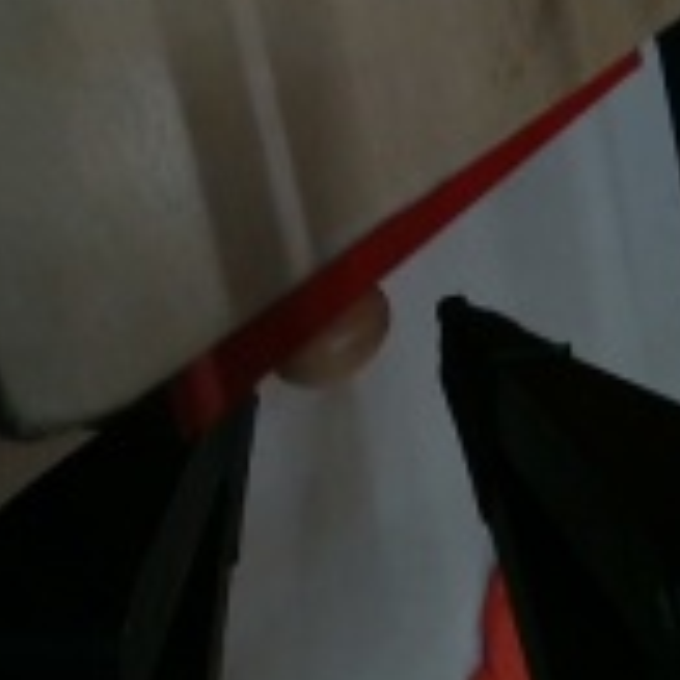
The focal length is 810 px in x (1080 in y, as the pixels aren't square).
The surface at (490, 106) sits 0.105 m from the camera.
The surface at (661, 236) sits 0.332 m from the camera.
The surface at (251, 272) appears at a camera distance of 0.082 m.
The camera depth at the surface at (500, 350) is 0.120 m.
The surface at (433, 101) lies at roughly 0.098 m from the camera.
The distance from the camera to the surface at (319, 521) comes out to 0.211 m.
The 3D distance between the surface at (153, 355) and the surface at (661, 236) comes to 0.300 m.
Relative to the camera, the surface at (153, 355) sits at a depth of 0.075 m.
